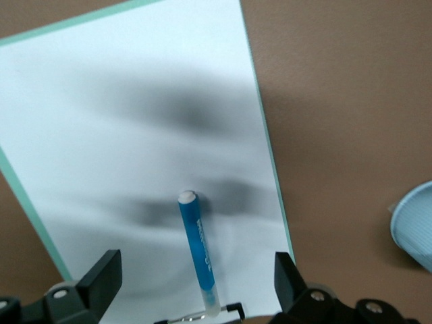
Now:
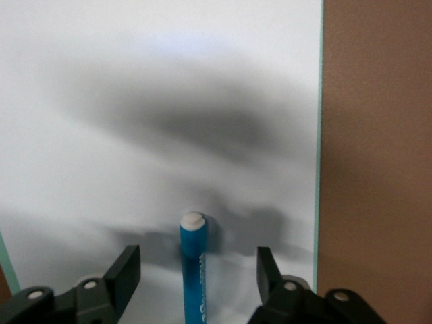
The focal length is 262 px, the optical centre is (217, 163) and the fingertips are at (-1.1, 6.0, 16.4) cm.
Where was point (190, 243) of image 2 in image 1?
[188, 213]
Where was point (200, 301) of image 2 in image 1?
[204, 255]
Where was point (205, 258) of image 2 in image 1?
[201, 222]
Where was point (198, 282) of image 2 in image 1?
[199, 241]
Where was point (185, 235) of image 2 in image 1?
[183, 208]
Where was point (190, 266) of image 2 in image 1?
[190, 230]
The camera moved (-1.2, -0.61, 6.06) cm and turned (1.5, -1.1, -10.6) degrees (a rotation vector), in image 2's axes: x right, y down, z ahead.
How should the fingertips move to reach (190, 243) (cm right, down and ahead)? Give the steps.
Match in image 1: (188, 213)
Lens distortion: small
Without the rotation = (188, 213) rotated by (-1.5, 1.1, 10.6) degrees = (184, 214)
Parallax in y = 214 - 243 = -29 px
Pixels from centre = 214 - 163 = 51 px
Depth = (focal length × move down - pixels from centre × move ahead) / parallax = (262 × (-0.61) - 51 × 6.06) / (-29) = (-159.82 - 309.06) / (-29) = -468.88 / (-29) = 16.2 cm
Right of the camera = (x - centre x) × depth / focal length = (190 - 217) × 16.2 / 262 = -1.7 cm
Down from the camera = (y - centre y) × depth / focal length = (243 - 163) × 16.2 / 262 = 4.9 cm
From the fingertips = (right, down, depth) - fingertips = (-1.7, 4.9, 16.2) - (-1.1, 6.0, 16.4) = (-0.6, -1.1, -0.2) cm
Between the fingers? yes
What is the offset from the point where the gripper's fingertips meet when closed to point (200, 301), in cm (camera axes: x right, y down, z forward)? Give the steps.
Match in image 1: (204, 255)
Lens distortion: small
Without the rotation = (204, 255) rotated by (-1.5, 1.1, 10.6) degrees = (191, 259)
Parallax in y = 259 - 301 = -42 px
Pixels from centre = 259 - 163 = 96 px
Depth = (focal length × move down - pixels from centre × move ahead) / parallax = (262 × (-0.61) - 96 × 6.06) / (-42) = (-159.82 - 581.76) / (-42) = -741.58 / (-42) = 17.7 cm
Right of the camera = (x - centre x) × depth / focal length = (200 - 217) × 17.7 / 262 = -1.1 cm
Down from the camera = (y - centre y) × depth / focal length = (301 - 163) × 17.7 / 262 = 9.3 cm
From the fingertips = (right, down, depth) - fingertips = (-1.1, 9.3, 17.7) - (-1.1, 6.0, 16.4) = (0.0, 3.3, 1.3) cm
Between the fingers? no
